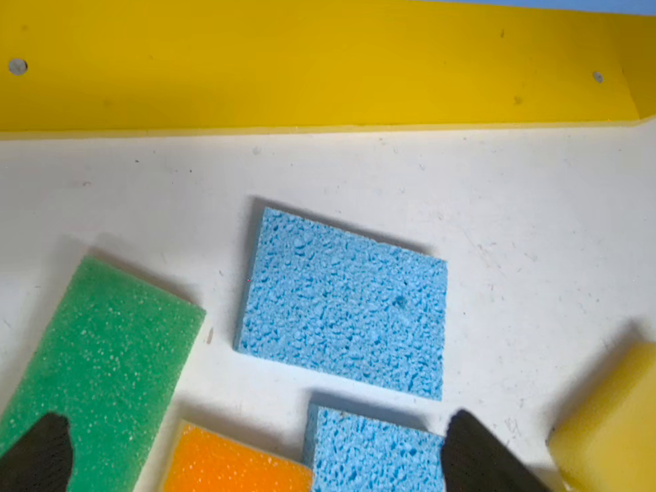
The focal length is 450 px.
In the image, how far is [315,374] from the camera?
0.894ft

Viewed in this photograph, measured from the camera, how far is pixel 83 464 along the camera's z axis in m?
0.202

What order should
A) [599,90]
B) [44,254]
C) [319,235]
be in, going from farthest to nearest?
[599,90] > [319,235] > [44,254]

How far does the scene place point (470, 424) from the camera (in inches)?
3.87

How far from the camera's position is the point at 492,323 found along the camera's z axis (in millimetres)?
326

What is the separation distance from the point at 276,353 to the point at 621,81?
1.171 ft

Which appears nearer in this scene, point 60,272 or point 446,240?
point 60,272

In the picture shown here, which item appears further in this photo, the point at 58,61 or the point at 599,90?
the point at 599,90

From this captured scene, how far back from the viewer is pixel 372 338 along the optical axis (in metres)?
0.273

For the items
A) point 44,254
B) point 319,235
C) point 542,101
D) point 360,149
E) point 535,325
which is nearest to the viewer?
point 44,254

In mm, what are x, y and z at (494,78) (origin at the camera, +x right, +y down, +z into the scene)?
(122, -119, 350)

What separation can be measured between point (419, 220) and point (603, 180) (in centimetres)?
17.1

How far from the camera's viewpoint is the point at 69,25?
229 millimetres

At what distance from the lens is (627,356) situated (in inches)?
14.23

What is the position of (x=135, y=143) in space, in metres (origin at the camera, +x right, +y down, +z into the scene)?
(-0.113, -0.056, 0.248)

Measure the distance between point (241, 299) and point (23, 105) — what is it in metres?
0.157

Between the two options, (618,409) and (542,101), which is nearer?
(618,409)

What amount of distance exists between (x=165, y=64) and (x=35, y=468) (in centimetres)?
22.4

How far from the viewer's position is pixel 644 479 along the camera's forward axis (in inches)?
12.44

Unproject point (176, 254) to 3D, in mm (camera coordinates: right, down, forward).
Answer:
(-86, 4, 249)

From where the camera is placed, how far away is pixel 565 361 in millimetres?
343

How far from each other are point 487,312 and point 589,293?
0.288 ft

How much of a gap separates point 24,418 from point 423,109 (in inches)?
11.25
